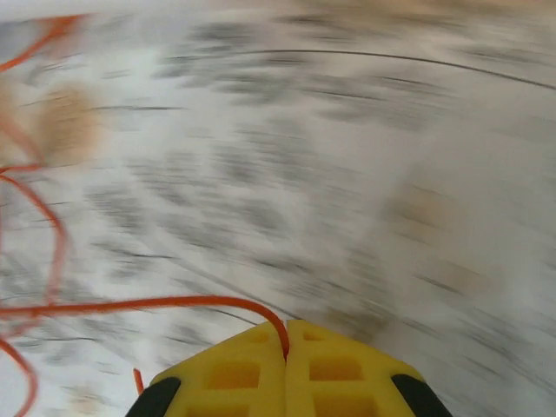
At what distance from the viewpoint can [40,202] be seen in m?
0.12

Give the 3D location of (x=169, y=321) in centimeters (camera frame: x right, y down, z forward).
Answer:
(-3.6, 3.6, 10.9)

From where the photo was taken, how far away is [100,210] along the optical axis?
0.377ft

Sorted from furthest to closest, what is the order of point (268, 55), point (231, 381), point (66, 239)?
point (66, 239), point (268, 55), point (231, 381)

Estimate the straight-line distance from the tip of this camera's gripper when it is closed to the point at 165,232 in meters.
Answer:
0.05

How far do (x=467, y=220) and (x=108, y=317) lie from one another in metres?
0.12

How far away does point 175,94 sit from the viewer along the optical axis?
105 mm

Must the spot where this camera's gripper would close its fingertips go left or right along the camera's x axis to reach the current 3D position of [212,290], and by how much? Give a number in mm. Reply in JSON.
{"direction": "left", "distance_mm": 22}

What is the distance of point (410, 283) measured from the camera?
0.09 metres

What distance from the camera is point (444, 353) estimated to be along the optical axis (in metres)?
0.09

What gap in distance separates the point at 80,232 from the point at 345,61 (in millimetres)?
103

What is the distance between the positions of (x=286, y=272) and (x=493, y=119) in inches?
2.62

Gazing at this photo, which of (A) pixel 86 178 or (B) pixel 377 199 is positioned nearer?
(B) pixel 377 199

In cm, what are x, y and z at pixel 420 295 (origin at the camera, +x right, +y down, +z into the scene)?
(3.6, 2.3, 8.8)

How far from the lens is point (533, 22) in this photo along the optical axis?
0.08 meters

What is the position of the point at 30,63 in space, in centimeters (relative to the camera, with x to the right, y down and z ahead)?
(-9.0, -5.2, 12.0)

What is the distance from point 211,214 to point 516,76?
8.8 cm

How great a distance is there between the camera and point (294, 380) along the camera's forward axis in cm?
6.2

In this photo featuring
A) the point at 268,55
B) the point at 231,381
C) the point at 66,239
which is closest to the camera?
the point at 231,381

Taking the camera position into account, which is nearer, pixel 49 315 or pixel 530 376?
pixel 530 376

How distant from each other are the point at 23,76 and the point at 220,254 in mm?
99

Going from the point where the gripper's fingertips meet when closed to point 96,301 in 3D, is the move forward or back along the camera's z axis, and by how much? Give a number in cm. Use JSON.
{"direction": "forward", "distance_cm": 2.3}

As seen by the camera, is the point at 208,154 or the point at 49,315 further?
the point at 49,315

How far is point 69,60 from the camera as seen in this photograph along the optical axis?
0.379 feet

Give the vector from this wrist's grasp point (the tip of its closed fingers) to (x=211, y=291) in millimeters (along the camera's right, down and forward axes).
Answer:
(-23, -10, 11)

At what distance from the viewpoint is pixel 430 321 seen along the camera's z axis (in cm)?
8.8
